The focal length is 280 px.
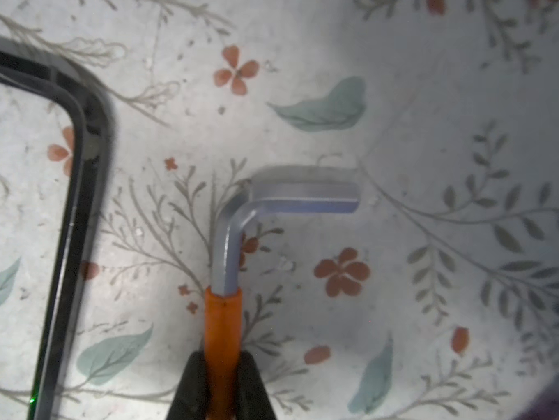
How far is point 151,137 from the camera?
0.08m

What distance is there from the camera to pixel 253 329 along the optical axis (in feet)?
0.31

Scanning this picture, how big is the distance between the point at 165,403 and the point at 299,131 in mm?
101

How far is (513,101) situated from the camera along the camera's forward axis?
97mm

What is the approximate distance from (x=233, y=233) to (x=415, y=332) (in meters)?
0.07

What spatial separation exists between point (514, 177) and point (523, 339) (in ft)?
0.18

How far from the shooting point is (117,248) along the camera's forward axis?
81 mm

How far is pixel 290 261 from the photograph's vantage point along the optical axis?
0.09 meters

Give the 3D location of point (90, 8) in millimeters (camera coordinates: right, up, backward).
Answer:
(-53, 53, -68)

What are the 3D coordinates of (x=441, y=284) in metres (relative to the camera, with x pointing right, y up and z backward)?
(0.052, -0.023, -0.105)

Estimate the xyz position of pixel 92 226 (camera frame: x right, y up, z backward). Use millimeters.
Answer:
(-60, -5, -78)

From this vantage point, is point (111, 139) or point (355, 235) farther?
point (355, 235)

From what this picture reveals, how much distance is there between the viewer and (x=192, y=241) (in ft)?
0.28

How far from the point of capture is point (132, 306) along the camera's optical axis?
8.6 centimetres

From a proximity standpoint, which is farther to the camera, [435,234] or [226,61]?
[435,234]

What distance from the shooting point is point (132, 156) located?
7.7cm

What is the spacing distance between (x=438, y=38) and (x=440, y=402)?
11.4cm

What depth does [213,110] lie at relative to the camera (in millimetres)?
80

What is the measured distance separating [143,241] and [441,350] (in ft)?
0.36

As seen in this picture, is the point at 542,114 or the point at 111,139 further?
the point at 542,114

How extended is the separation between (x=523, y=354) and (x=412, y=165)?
7.6 centimetres
